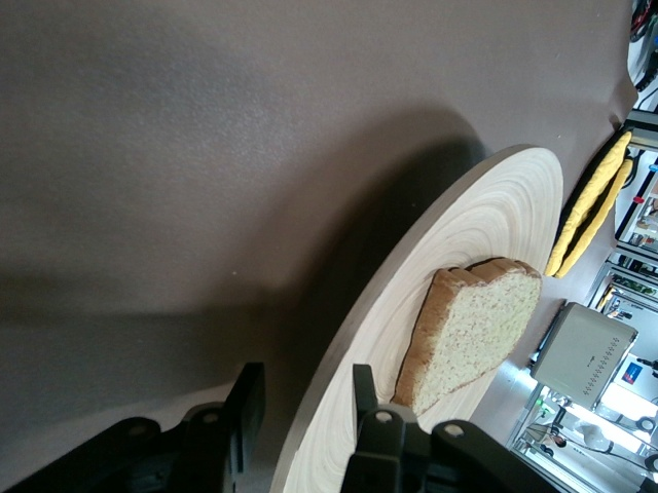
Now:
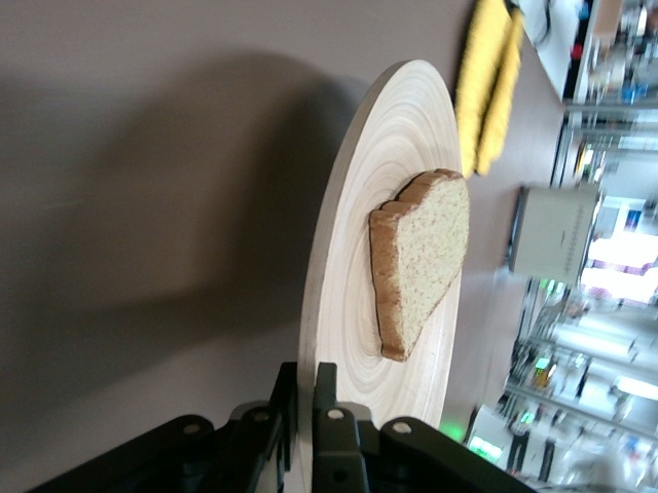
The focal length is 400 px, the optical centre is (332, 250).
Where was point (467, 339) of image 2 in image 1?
[483, 422]
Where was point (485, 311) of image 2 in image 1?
[501, 403]
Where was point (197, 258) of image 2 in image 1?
hidden
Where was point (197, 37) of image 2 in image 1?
[495, 121]
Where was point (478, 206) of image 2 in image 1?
[538, 305]
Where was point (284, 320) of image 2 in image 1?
hidden
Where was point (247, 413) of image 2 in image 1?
on the gripper
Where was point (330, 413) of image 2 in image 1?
on the gripper
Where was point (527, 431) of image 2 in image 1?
out of view
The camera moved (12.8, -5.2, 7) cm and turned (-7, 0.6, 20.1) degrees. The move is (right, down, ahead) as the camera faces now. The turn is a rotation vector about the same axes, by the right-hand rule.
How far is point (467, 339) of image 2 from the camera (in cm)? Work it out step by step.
Match in image 1: (483, 422)
Lens distortion: small
Without the rotation = (483, 422) rotated by (7, -0.6, -20.1) degrees = (513, 309)
Shift in x = 513 − 467 = 46 px
Pixels from centre = 513 − 332 = 181 px
Depth = (focal length × move right − pixels from centre × move ahead) / shift = (400 × 12.8 − 181 × 7) / 46 = (5120 − 1267) / 46 = 3853 / 46 = 83.8 cm
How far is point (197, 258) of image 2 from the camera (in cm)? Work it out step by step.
Match in image 1: hidden, so can't triangulate
Depth by eye ≈ 21.0 cm
